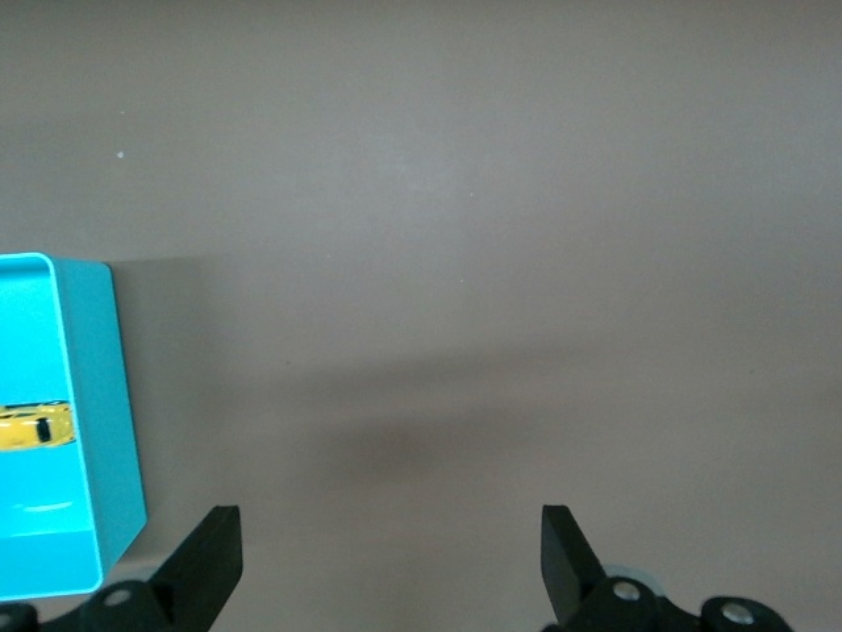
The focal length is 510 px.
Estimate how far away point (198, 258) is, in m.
0.532
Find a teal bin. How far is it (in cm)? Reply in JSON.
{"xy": [71, 493], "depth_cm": 56.4}
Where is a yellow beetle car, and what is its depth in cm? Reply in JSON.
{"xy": [28, 424], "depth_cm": 50.6}
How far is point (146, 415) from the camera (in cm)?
55.7
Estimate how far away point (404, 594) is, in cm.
59.6
